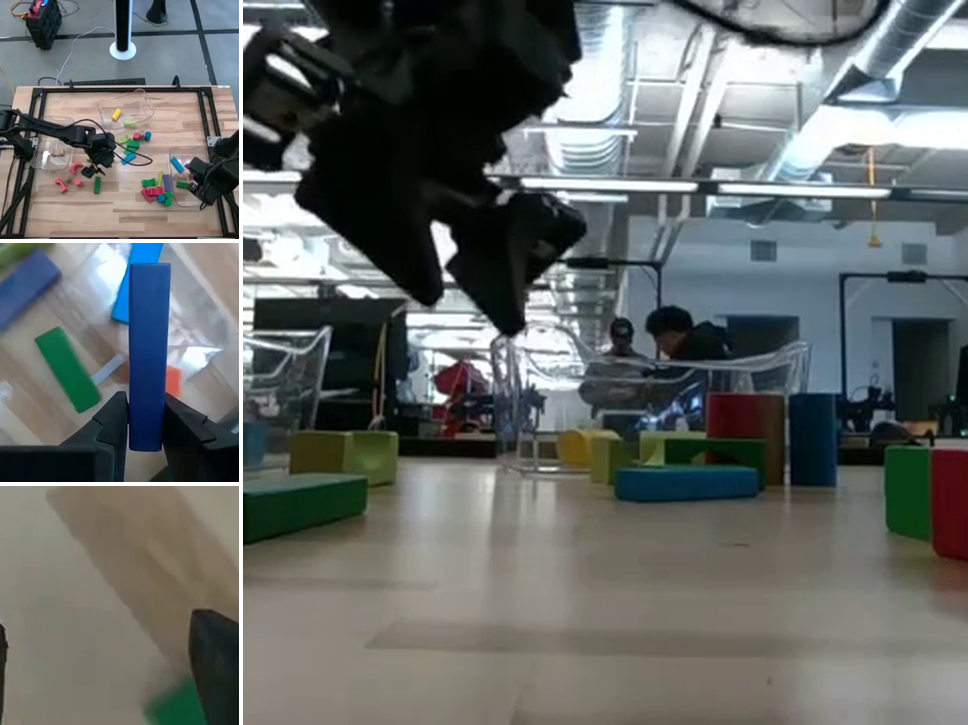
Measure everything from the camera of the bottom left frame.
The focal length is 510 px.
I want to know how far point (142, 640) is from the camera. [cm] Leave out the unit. 19.3
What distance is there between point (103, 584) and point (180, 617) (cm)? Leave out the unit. 3.2
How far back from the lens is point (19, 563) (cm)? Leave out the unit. 18.5
